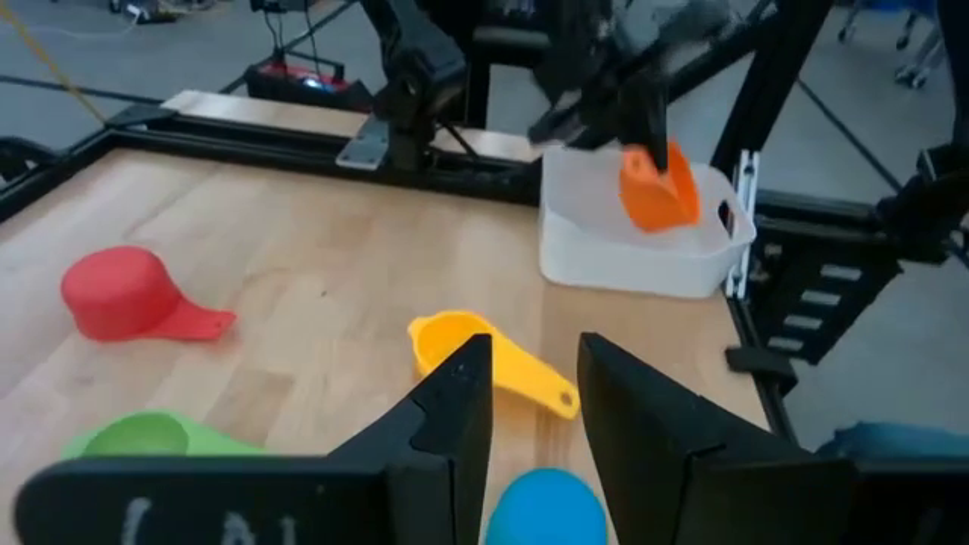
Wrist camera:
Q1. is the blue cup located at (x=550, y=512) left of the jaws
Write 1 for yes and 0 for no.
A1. 0

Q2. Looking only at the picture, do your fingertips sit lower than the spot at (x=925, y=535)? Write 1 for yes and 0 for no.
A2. 0

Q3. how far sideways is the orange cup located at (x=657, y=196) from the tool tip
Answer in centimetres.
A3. 14.2 centimetres right

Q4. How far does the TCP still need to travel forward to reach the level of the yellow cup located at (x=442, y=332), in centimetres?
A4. 25.2 centimetres

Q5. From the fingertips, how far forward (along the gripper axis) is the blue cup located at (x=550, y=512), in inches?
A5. 4.8 inches

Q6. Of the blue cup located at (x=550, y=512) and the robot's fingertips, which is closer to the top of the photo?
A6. the robot's fingertips

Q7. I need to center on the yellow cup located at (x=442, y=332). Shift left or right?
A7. left

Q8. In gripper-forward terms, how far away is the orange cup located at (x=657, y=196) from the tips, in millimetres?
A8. 347 millimetres

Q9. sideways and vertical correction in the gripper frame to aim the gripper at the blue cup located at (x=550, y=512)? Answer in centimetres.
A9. 2.5 centimetres right and 16.9 centimetres down

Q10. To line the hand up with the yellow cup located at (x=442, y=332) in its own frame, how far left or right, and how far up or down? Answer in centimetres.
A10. 4.7 centimetres left and 11.7 centimetres down

